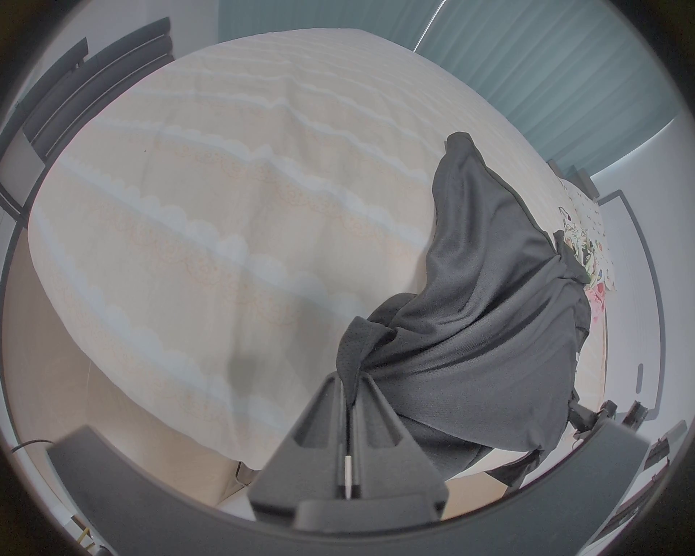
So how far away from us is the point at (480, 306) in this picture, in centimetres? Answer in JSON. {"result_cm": 11.8}
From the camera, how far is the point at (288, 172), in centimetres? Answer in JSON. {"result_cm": 12.7}
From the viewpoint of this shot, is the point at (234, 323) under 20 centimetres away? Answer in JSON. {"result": true}
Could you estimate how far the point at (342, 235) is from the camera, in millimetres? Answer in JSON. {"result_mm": 128}
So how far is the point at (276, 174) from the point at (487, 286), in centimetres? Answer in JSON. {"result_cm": 18.4}
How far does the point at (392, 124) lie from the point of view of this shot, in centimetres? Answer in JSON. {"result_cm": 18.9}
